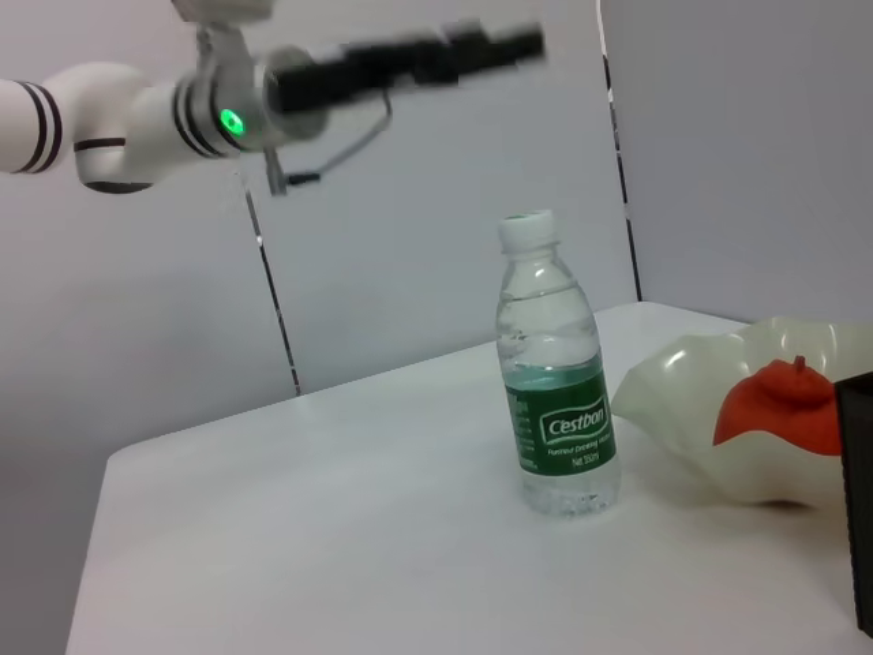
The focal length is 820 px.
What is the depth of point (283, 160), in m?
0.832
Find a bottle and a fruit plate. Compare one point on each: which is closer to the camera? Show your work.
Bottle: pixel (547, 328), depth ≈ 46.7 cm
Fruit plate: pixel (671, 396), depth ≈ 56.1 cm
Compare the depths: 46.7 < 56.1
Closer to the camera: bottle
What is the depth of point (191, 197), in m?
0.816
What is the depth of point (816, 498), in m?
0.425
